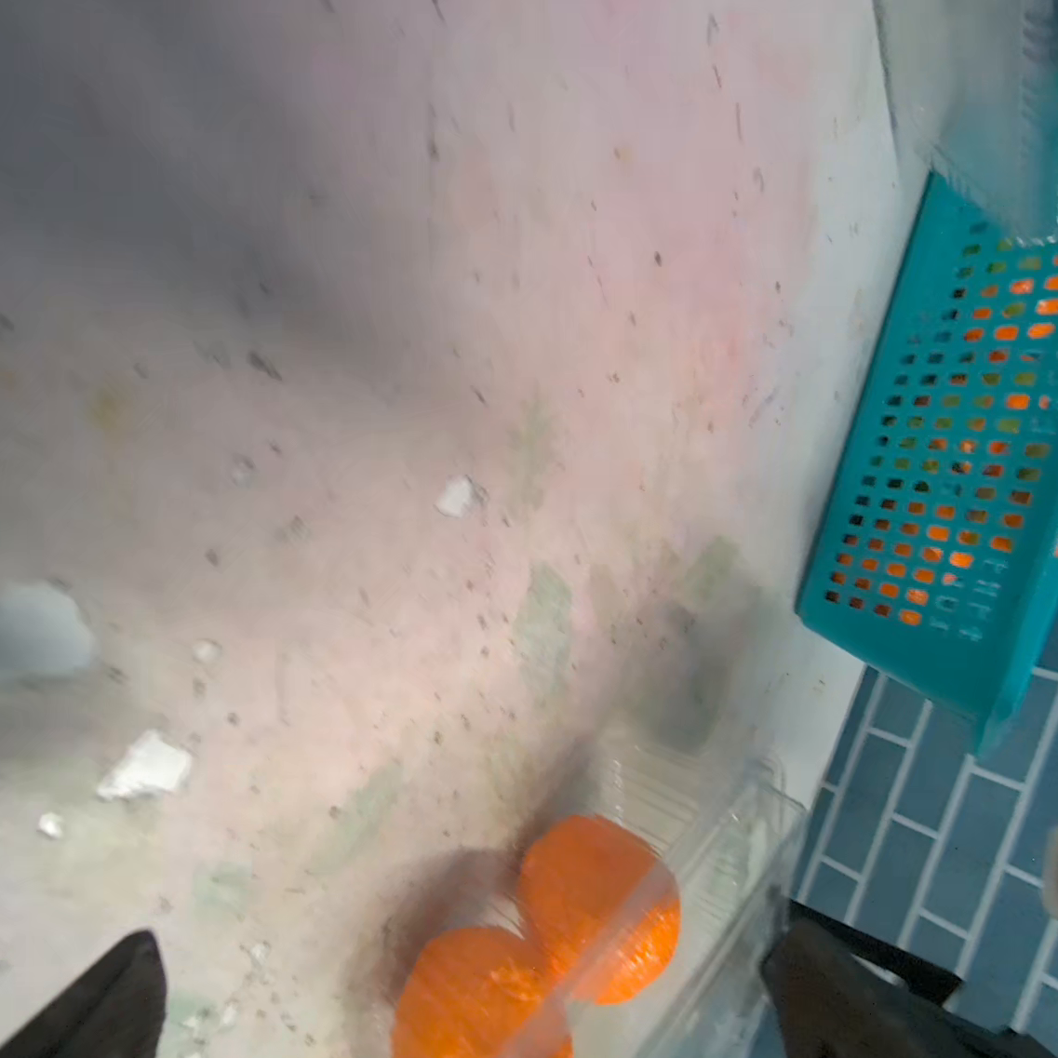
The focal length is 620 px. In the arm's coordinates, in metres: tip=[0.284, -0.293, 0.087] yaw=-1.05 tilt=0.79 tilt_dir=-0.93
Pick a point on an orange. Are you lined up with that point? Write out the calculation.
Orange: pixel (593, 869)
Going straight down, the gripper lands at: (252, 725)
Gap right in the image: about 0.098 m
Gap up in the image: about -0.090 m
Image right, in the arm's axes = (cos(yaw), sin(yaw)) = (cos(-1.05), sin(-1.05)) = (0.498, -0.867)
Image up, in the arm's axes = (-sin(yaw), cos(yaw)) = (0.867, 0.498)
Move = gap right * image right + gap up * image up = 0.098 * (0.498, -0.867) + (-0.090) * (0.867, 0.498) = (-0.029, -0.130) m
Target = tip + move = (0.284, -0.293) + (-0.029, -0.130) = (0.255, -0.423) m
Length of the move = sqrt((-0.029)^2 + (-0.130)^2) = 0.133 m
Lined up (within 0.02 m)? 0.133 >= 0.02, so no
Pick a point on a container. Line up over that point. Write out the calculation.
Container: pixel (1014, 345)
Going straight down, the gripper lands at: (252, 725)
Gap right in the image: about 0.370 m
Gap up in the image: about 0.064 m
Image right, in the arm's axes = (cos(yaw), sin(yaw)) = (cos(-1.05), sin(-1.05)) = (0.498, -0.867)
Image up, in the arm's axes = (-sin(yaw), cos(yaw)) = (0.867, 0.498)
Move = gap right * image right + gap up * image up = 0.370 * (0.498, -0.867) + 0.064 * (0.867, 0.498) = (0.240, -0.289) m
Target = tip + move = (0.284, -0.293) + (0.240, -0.289) = (0.524, -0.582) m
Length of the move = sqrt(0.240^2 + (-0.289)^2) = 0.376 m
Lined up to begin with (within 0.02 m)? 0.376 >= 0.02, so no
